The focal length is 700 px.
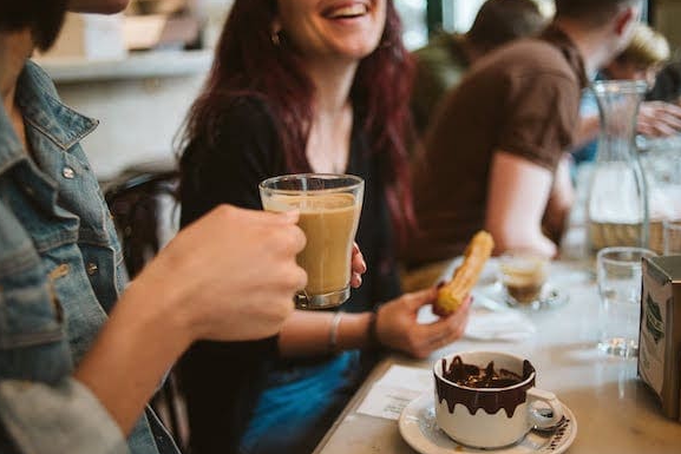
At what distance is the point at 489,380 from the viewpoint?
0.92 metres

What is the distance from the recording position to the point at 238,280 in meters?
0.68

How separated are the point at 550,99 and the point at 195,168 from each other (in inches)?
40.8

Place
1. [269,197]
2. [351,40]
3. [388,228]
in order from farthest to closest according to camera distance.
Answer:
[388,228]
[351,40]
[269,197]

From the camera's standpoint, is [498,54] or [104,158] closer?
[498,54]

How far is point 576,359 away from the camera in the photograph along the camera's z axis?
1.13m

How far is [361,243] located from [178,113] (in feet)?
7.43

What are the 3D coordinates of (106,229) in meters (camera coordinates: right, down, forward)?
(-0.30, 0.00, 0.90)

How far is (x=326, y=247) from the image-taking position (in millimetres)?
849

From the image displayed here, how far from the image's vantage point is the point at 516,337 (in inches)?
48.0

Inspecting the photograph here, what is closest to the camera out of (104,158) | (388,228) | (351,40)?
(351,40)

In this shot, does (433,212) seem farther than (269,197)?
Yes

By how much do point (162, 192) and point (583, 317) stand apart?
956 mm

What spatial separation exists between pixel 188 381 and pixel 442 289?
58 centimetres

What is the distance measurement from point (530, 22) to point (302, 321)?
249cm

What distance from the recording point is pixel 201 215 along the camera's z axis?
138cm

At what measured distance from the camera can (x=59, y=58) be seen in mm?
2792

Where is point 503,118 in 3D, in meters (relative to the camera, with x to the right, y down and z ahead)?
(0.47, -0.31, 2.01)

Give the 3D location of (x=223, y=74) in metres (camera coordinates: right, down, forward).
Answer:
(-0.25, -0.33, 1.51)

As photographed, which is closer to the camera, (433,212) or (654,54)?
(433,212)

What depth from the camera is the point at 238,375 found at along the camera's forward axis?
4.49 ft

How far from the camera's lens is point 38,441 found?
592 mm

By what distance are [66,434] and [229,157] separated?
818mm
